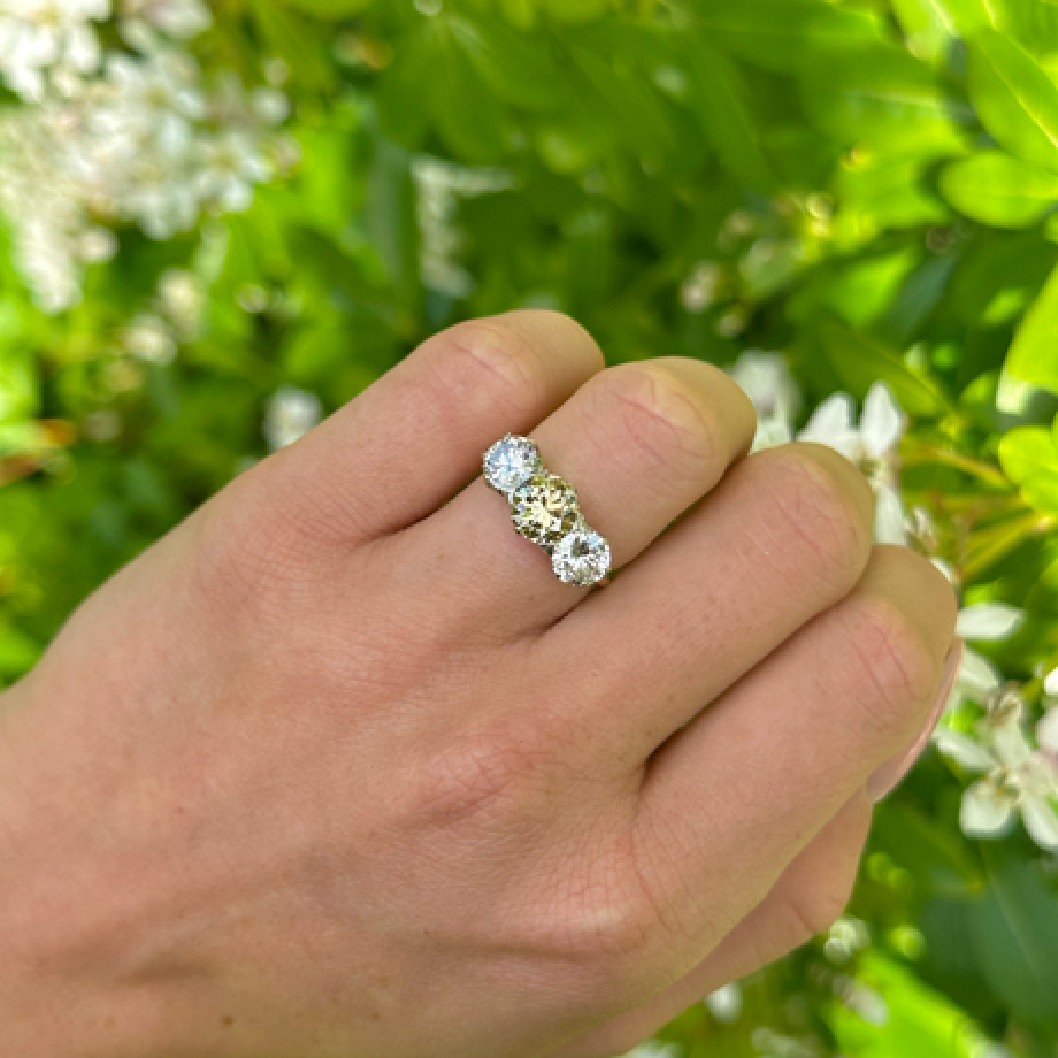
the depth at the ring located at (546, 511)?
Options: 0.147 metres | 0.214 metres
0.147 metres
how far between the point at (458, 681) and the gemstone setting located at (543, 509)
0.024 metres.
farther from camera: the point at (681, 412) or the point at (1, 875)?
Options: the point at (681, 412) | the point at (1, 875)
the point at (1, 875)
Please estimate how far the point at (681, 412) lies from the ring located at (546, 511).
0.017 metres.
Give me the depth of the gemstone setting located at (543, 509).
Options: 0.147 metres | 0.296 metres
0.147 metres
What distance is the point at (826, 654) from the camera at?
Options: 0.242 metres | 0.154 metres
0.154 metres
